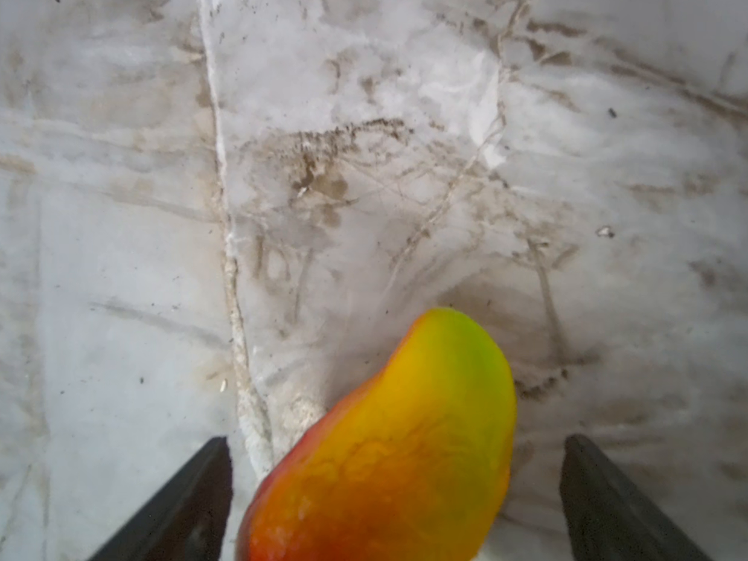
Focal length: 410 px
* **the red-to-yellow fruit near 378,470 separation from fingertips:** 1.6 cm
